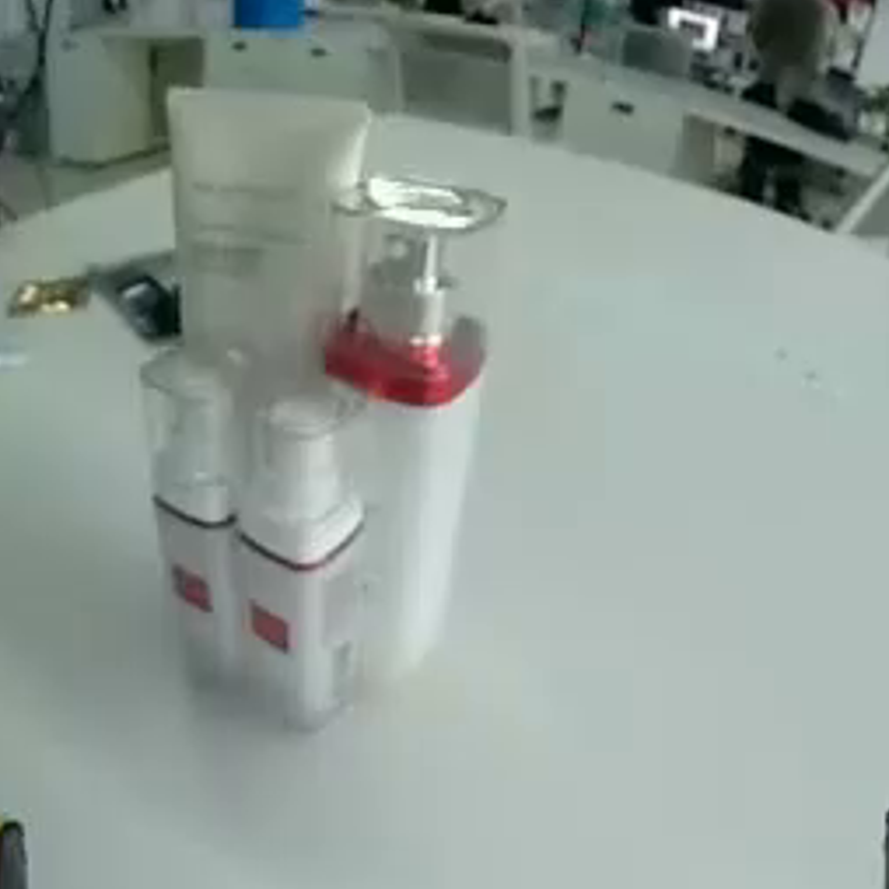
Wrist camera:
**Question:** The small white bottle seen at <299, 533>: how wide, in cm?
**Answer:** 3.3

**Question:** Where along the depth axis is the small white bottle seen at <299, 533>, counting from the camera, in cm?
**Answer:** 18.6

